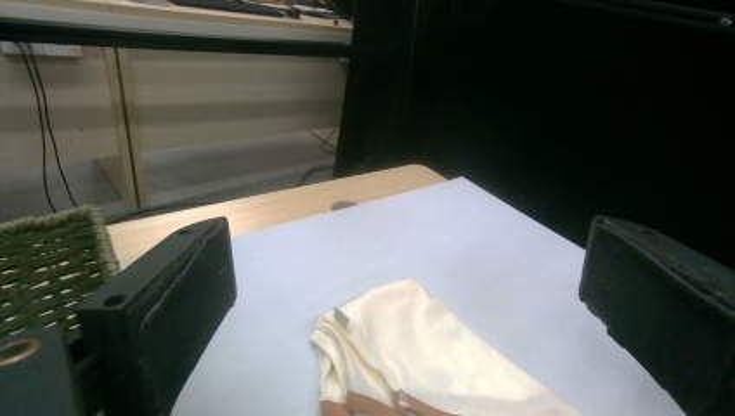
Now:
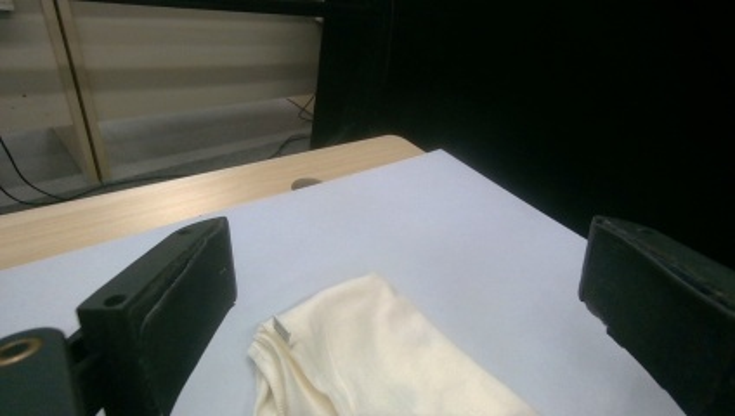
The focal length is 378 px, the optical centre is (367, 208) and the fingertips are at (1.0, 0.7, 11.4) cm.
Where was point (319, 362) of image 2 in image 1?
[371, 346]
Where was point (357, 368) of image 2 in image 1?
[402, 352]
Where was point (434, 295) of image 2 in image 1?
[462, 299]
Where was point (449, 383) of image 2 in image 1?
[479, 369]
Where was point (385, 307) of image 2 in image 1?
[422, 306]
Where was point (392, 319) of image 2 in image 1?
[429, 316]
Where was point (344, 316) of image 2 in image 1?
[388, 311]
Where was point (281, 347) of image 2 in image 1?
[340, 333]
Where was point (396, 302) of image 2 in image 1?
[431, 302]
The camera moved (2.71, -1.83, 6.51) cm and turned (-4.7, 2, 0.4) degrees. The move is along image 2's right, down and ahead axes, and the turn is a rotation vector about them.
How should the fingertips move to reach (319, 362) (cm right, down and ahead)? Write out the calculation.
Same point in image 1: (371, 346)
Lens distortion: small
Without the rotation = (371, 346) rotated by (4.7, -2, -0.4) degrees = (359, 312)
Disparity in y = 312 - 362 = -50 px
Pixels from centre = 312 - 208 = 104 px
Depth = (focal length * move down - pixels from centre * move ahead) / disparity = (378 * (-1.83) - 104 * 6.51) / (-50) = (-691.74 - 677.04) / (-50) = -1368.78 / (-50) = 27.4 cm
Right of the camera = (x - centre x) * depth / focal length = (319 - 367) * 27.4 / 378 = -3.5 cm
Down from the camera = (y - centre y) * depth / focal length = (362 - 208) * 27.4 / 378 = 11.2 cm
Offset = (right, down, depth) - fingertips = (-3.5, 11.2, 27.4) - (1.0, 0.7, 11.4) = (-4.5, 10.5, 16.0) cm
If I closed now, would that point be between the fingertips? no
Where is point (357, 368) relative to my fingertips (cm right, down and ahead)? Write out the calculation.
Same point in image 1: (402, 352)
Lens distortion: small
Without the rotation = (402, 352) rotated by (4.7, -2, -0.4) degrees = (389, 317)
Disparity in y = 317 - 368 = -51 px
Pixels from centre = 317 - 208 = 109 px
Depth = (focal length * move down - pixels from centre * move ahead) / disparity = (378 * (-1.83) - 109 * 6.51) / (-51) = (-691.74 - 709.59) / (-51) = -1401.33 / (-51) = 27.5 cm
Right of the camera = (x - centre x) * depth / focal length = (357 - 367) * 27.5 / 378 = -0.7 cm
Down from the camera = (y - centre y) * depth / focal length = (368 - 208) * 27.5 / 378 = 11.6 cm
Offset = (right, down, depth) - fingertips = (-0.7, 11.6, 27.5) - (1.0, 0.7, 11.4) = (-1.7, 10.9, 16.1) cm
If I closed now, would that point be between the fingertips? no
